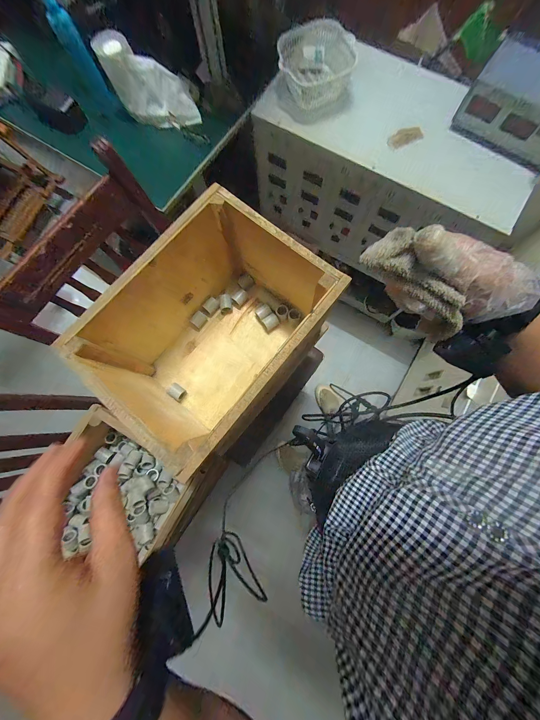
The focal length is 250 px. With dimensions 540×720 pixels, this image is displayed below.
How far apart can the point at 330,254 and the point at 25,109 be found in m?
1.034

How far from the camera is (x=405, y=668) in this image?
158 mm

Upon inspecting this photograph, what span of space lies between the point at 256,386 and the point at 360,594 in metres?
0.248

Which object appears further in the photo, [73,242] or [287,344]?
[73,242]

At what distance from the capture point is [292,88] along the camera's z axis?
0.642m

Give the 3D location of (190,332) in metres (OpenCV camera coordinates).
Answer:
(-0.213, -0.074, 0.670)

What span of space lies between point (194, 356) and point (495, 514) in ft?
1.989

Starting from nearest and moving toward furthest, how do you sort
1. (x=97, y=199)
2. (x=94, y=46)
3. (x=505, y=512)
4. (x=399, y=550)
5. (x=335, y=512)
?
(x=505, y=512) → (x=399, y=550) → (x=335, y=512) → (x=97, y=199) → (x=94, y=46)

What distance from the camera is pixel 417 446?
1.041 ft

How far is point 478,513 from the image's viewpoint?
0.180 meters

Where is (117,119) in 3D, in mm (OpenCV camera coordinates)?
(-420, -663, 694)

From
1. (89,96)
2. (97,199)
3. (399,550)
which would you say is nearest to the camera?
(399,550)

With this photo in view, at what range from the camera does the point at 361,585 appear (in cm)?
20.3

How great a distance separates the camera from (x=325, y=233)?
935 mm

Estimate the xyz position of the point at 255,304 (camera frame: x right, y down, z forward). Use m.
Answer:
(-0.040, -0.148, 0.671)

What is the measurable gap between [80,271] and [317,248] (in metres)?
0.794

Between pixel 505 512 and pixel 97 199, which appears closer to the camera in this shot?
pixel 505 512

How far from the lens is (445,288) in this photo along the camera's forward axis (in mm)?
212

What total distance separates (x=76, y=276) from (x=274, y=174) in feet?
2.164

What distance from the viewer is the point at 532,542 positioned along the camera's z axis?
0.505ft

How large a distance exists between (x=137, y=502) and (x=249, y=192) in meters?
1.035

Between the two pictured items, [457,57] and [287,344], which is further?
[457,57]

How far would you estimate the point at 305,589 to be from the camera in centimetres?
34.7
